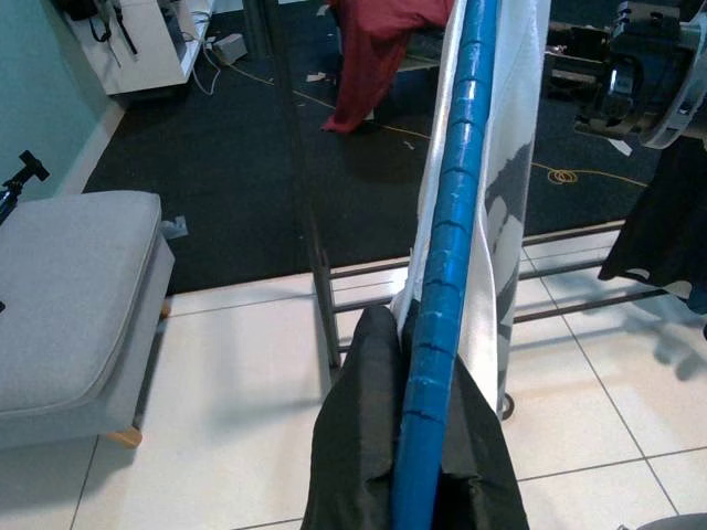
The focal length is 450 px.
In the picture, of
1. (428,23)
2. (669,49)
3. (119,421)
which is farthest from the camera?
(428,23)

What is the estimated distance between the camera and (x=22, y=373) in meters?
0.663

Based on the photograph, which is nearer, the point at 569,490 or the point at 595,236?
the point at 569,490

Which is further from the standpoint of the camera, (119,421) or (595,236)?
(595,236)

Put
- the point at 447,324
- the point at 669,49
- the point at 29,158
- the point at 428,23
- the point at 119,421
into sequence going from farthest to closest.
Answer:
1. the point at 428,23
2. the point at 29,158
3. the point at 119,421
4. the point at 669,49
5. the point at 447,324

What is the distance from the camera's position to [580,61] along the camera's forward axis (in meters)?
0.234

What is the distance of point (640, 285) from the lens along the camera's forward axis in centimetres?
112.8

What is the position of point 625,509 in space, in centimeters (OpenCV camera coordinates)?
(48.1, 43.5, 79.1)

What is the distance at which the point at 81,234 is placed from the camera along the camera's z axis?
34.99 inches

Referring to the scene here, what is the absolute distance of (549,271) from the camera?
102.6 cm

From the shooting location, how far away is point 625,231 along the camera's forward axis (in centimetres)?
95.7

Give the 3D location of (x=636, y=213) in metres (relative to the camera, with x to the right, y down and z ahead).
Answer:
(0.592, -0.111, 0.932)

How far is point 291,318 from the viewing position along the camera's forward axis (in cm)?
111.3

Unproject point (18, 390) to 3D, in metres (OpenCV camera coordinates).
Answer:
(-0.497, 0.183, 0.652)

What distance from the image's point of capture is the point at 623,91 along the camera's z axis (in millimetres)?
230

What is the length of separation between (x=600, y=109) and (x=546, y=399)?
2.827ft

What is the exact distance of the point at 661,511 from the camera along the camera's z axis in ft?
2.570

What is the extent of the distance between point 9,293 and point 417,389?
94.7 cm

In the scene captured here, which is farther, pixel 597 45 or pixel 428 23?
pixel 428 23

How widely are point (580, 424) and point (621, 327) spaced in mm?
291

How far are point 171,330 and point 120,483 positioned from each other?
1.166 ft

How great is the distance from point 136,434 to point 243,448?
0.749ft

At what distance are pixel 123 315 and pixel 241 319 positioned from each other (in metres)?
0.367
